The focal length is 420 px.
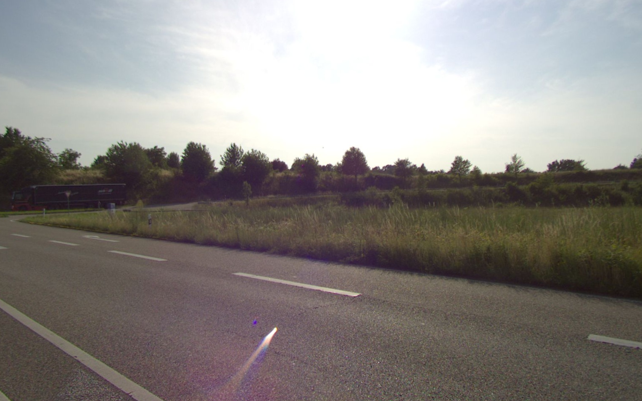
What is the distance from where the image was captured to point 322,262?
35.4ft

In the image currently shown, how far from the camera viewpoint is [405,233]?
1072 centimetres

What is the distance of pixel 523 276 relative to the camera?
8279 millimetres

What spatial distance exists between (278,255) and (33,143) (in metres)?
74.2

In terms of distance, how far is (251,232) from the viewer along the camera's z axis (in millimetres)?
14304

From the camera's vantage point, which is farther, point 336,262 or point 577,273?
point 336,262

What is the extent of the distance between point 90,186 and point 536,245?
2776 inches

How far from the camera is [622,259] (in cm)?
743

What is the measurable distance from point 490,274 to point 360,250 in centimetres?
323

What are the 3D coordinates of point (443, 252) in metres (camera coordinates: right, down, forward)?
(2.65, 1.11, 9.41)

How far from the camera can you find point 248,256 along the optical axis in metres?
12.1

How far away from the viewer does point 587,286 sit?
24.6ft

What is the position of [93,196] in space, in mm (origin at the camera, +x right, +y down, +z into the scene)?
(-37209, -567, 65835)

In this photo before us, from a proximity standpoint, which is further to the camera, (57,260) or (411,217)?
(411,217)

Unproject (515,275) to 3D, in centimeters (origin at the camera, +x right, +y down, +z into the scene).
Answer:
(367, 139, 830)

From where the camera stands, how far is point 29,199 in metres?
59.5

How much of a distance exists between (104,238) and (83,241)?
159cm

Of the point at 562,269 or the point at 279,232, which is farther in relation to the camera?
the point at 279,232

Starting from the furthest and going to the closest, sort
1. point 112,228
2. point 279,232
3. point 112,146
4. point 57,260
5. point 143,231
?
1. point 112,146
2. point 112,228
3. point 143,231
4. point 279,232
5. point 57,260

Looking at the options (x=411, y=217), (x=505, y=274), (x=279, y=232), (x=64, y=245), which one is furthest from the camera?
(x=64, y=245)

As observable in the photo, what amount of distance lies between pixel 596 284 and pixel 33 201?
71.7 meters

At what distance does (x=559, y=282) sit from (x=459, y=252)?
6.78ft

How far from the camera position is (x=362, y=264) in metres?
10.5
